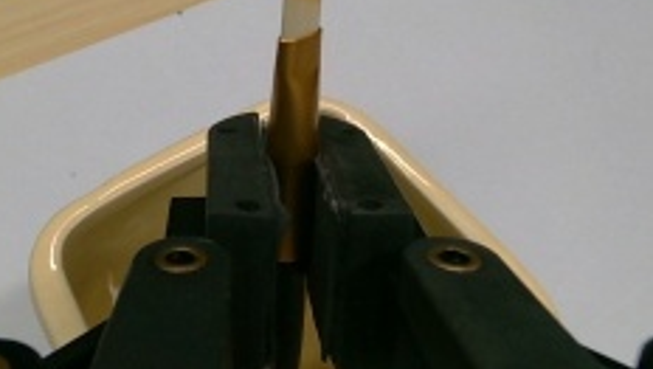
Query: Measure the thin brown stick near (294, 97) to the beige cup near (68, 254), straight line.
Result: about 58 mm
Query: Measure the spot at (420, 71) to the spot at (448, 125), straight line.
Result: about 35 mm
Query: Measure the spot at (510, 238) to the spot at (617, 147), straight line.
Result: about 79 mm
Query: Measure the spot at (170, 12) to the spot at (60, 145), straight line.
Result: about 124 mm
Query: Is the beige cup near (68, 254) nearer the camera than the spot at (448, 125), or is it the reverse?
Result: the beige cup near (68, 254)
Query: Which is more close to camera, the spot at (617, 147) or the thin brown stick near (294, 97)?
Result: the thin brown stick near (294, 97)
